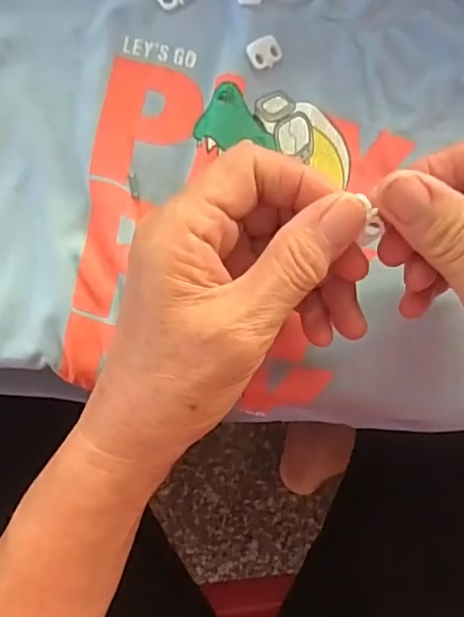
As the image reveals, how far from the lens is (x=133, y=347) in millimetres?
201

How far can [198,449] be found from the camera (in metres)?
0.772

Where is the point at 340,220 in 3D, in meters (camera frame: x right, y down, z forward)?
(0.038, -0.031, 0.200)

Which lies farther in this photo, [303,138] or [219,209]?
[303,138]

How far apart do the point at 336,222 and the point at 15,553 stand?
173 mm

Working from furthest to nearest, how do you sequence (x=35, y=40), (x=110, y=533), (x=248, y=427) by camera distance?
1. (x=248, y=427)
2. (x=35, y=40)
3. (x=110, y=533)

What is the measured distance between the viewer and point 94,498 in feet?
0.680

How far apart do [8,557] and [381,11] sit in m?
0.304

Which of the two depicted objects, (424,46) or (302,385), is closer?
(302,385)

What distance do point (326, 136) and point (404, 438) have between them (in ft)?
0.750

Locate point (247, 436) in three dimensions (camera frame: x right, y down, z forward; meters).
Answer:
(0.022, 0.181, 0.779)

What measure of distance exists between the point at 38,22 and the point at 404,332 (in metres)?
0.227

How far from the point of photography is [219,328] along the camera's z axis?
18.8 cm

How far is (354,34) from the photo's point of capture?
0.946 ft

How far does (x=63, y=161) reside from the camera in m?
0.267

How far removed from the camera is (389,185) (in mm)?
194

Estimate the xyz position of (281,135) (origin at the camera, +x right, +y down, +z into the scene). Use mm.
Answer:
(25, -84, 280)

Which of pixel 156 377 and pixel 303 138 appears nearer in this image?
pixel 156 377

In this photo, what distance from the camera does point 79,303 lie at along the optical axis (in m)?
0.256

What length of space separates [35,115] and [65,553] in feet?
0.646

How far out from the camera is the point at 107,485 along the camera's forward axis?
20.7 cm

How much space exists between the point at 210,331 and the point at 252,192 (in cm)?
5.4

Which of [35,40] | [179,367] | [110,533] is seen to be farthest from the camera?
[35,40]
